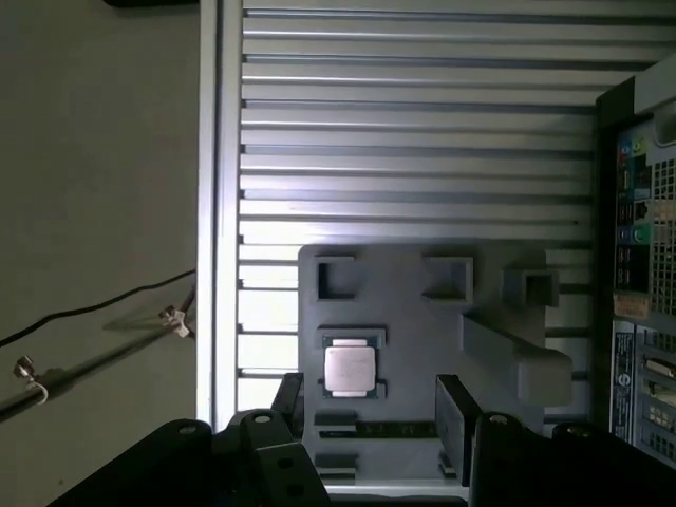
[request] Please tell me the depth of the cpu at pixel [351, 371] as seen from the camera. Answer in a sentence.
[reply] Seen from the camera, the cpu at pixel [351, 371] lies at a depth of 352 mm.
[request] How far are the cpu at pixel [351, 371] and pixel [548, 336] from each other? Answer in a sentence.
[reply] The cpu at pixel [351, 371] and pixel [548, 336] sit about 181 mm from each other.
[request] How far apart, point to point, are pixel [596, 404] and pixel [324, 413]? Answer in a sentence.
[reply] Taking depth into account, pixel [596, 404] and pixel [324, 413] are 239 mm apart.
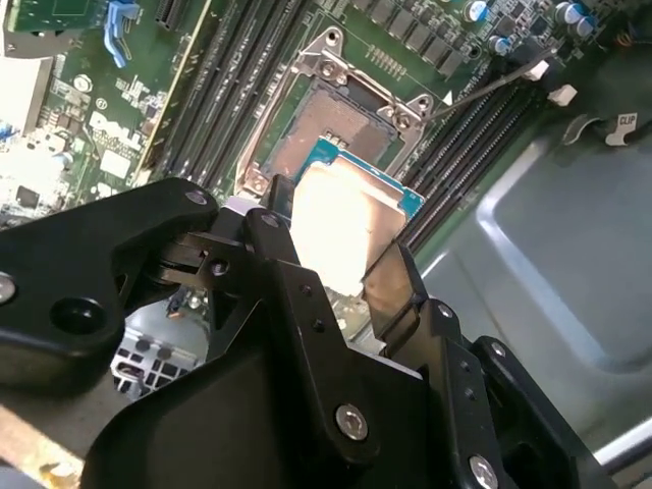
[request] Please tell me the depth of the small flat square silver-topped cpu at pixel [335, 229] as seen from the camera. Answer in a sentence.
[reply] Seen from the camera, the small flat square silver-topped cpu at pixel [335, 229] lies at a depth of 147 mm.
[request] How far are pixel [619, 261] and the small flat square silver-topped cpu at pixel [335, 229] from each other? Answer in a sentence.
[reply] Pixel [619, 261] and the small flat square silver-topped cpu at pixel [335, 229] sit about 106 mm from each other.
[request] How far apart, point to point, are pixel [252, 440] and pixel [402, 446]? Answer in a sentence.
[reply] Taking depth into account, pixel [252, 440] and pixel [402, 446] are 29 mm apart.
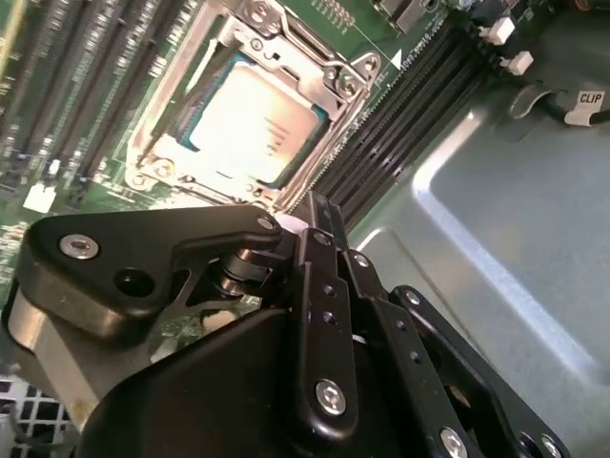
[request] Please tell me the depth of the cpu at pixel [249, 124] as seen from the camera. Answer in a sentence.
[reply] Seen from the camera, the cpu at pixel [249, 124] lies at a depth of 149 mm.
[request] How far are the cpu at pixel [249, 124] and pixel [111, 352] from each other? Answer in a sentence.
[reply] The cpu at pixel [249, 124] and pixel [111, 352] sit about 106 mm from each other.
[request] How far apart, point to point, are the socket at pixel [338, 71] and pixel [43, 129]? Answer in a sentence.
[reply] Taking depth into account, the socket at pixel [338, 71] and pixel [43, 129] are 111 mm apart.
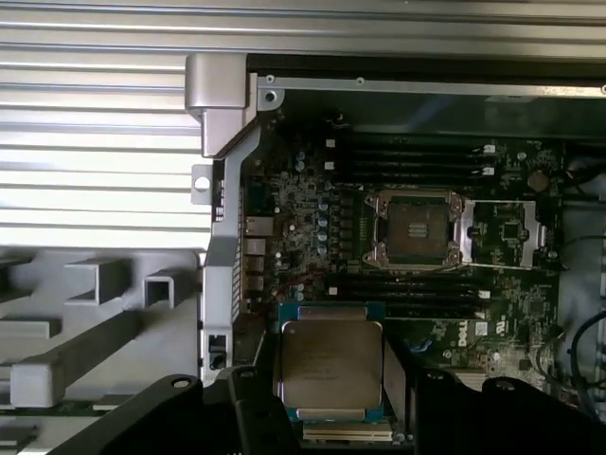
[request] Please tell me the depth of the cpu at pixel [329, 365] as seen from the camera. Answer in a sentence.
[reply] Seen from the camera, the cpu at pixel [329, 365] lies at a depth of 157 mm.
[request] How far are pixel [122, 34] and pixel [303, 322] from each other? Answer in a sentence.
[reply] Pixel [122, 34] and pixel [303, 322] sit about 370 mm from each other.
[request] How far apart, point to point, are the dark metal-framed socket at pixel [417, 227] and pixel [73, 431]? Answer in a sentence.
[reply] Taking depth into account, the dark metal-framed socket at pixel [417, 227] and pixel [73, 431] are 409 mm apart.
